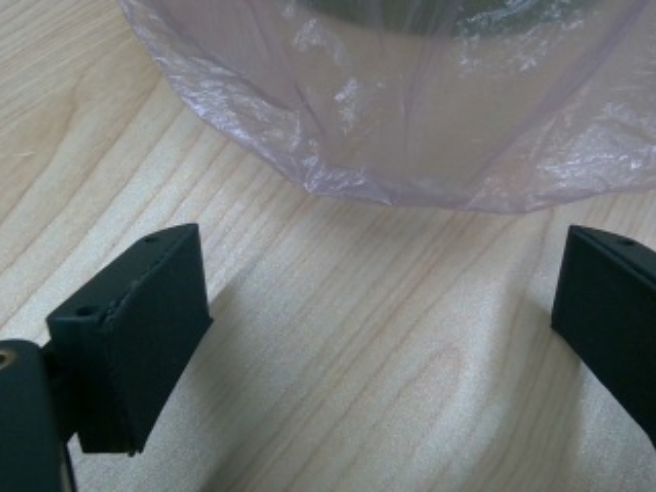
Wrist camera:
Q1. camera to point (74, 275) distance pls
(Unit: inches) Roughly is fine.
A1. I'd estimate 4 in.

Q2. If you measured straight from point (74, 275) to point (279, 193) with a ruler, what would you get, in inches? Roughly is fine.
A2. Just about 2 in.

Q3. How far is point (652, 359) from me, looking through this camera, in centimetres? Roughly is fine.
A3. The camera is 7 cm from point (652, 359).

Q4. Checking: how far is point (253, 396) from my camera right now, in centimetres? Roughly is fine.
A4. Somewhere near 9 cm.

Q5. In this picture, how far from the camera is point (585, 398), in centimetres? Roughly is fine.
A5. 9 cm from the camera.

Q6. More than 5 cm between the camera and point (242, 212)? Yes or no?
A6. Yes

